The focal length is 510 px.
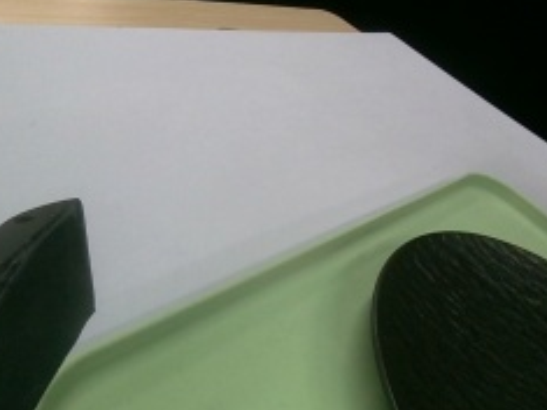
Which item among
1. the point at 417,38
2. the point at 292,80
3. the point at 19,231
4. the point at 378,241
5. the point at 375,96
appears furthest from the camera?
the point at 417,38

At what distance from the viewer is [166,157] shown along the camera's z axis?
11.14 inches

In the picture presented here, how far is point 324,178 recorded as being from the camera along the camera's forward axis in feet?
1.086

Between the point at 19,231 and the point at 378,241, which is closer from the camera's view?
the point at 19,231

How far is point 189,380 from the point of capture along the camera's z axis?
18.4 cm

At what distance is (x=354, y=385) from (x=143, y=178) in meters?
0.144

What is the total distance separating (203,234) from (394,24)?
1.236 metres

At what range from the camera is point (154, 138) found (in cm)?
29.2

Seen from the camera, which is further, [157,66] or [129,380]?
[157,66]

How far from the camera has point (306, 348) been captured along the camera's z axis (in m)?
0.216

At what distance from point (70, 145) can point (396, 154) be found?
0.245 meters

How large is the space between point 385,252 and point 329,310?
6.7 cm

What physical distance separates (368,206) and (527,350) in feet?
0.404

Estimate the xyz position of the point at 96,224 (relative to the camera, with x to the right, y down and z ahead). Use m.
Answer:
(-0.079, 0.009, 0.227)

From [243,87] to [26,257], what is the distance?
1.077 ft

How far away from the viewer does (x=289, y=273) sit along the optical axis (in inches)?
9.45

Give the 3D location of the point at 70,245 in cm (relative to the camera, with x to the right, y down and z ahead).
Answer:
(-3.3, 0.7, 8.3)

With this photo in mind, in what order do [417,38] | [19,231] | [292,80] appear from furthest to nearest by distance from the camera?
1. [417,38]
2. [292,80]
3. [19,231]

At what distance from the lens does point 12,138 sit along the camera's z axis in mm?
247

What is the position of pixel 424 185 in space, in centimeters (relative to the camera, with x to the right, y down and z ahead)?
(11.3, -1.5, 37.7)

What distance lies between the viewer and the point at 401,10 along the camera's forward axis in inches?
51.23

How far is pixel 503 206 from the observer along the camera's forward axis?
399 millimetres

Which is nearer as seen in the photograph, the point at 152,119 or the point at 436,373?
the point at 436,373
